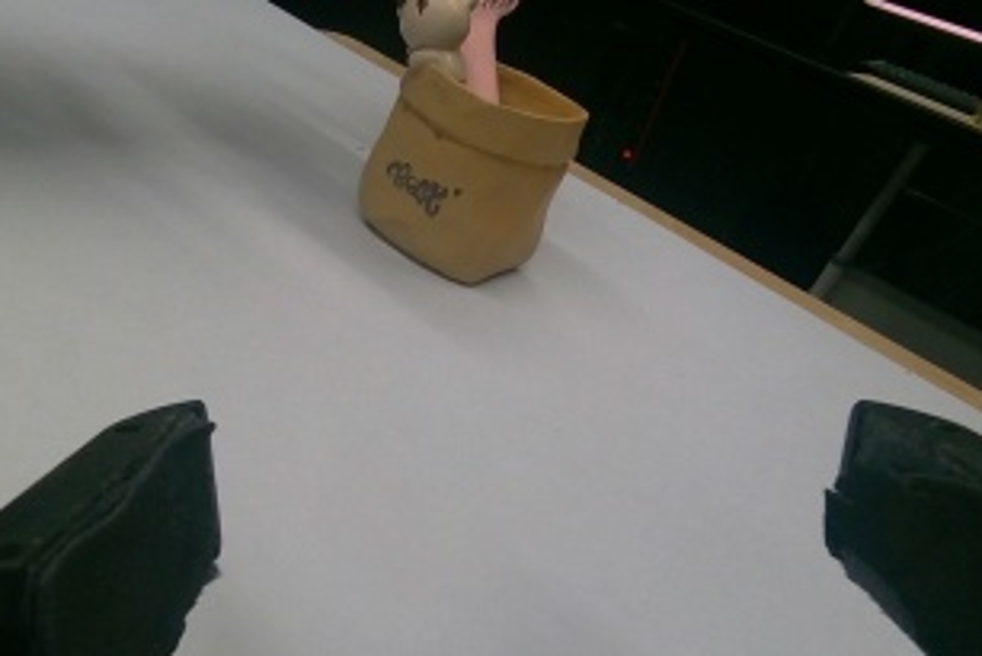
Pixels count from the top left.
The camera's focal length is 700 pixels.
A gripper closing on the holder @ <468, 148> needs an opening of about 76 mm.
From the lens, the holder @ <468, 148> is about 271 mm away.
